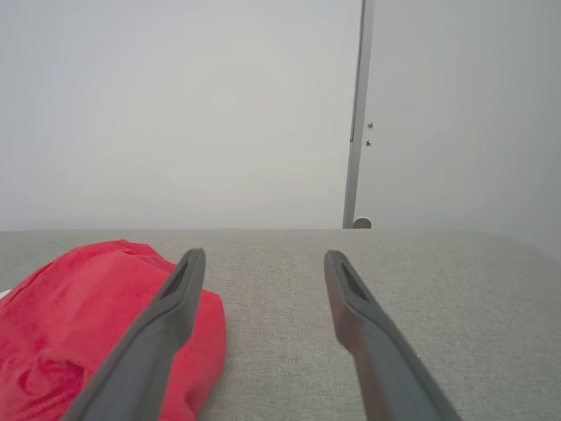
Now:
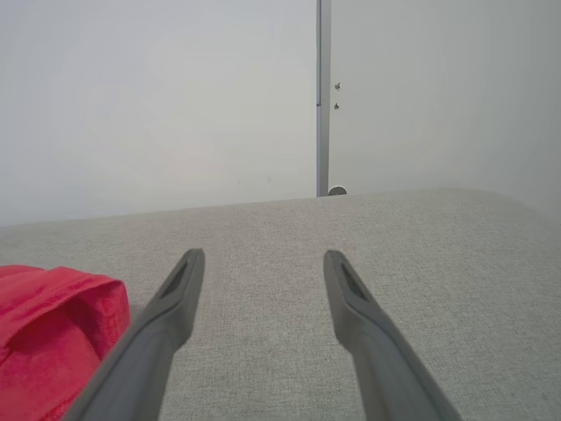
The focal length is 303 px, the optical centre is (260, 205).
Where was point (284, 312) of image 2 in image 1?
[316, 336]
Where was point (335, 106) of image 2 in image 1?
[367, 143]
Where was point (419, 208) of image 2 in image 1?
[443, 250]
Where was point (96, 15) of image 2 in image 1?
[158, 50]
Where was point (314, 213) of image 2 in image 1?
[344, 246]
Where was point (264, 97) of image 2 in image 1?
[301, 131]
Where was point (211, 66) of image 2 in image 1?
[255, 101]
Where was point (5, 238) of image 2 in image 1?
[61, 242]
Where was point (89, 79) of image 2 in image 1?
[145, 104]
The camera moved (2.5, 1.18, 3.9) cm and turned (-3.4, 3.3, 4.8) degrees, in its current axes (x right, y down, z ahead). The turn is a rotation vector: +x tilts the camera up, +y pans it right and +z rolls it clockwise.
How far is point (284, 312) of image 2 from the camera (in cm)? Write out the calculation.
Match in image 1: (316, 336)
Lens distortion: small
With the camera's turn undone = (316, 336) rotated by (3.4, -3.3, -4.8) degrees = (307, 310)
Shift in x = 307 - 284 = 23 px
Pixels from centre = 307 - 260 = 47 px
Depth = (focal length * move right - pixels from centre * move ahead) / shift = (303 * 2.5 - 47 * 3.9) / 23 = (757.5 - 183.3) / 23 = 574.2 / 23 = 25.0 cm
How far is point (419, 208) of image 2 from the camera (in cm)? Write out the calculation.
Match in image 1: (443, 250)
Lens distortion: small
With the camera's turn undone = (443, 250) rotated by (3.4, -3.3, -4.8) degrees = (421, 216)
Shift in y = 216 - 208 = 8 px, too small to triangulate
Depth by eye ~ 38.3 cm
